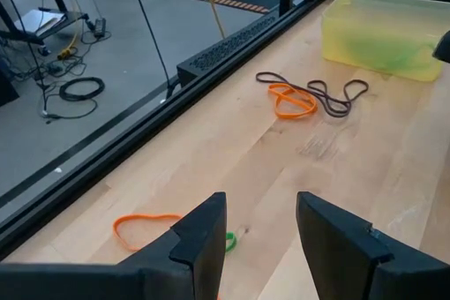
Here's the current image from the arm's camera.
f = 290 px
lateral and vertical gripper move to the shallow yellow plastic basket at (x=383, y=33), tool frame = 19 centimetres to the right, 9 centimetres up
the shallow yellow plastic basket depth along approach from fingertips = 33 centimetres
